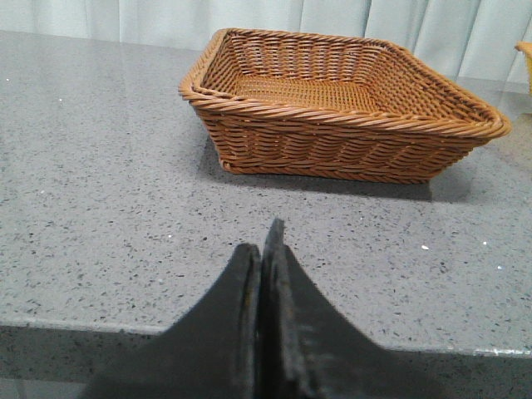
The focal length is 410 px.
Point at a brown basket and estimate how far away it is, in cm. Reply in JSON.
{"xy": [386, 105], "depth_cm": 47.4}
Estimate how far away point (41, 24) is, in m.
0.727
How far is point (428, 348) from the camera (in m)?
0.190
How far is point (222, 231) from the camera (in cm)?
25.5
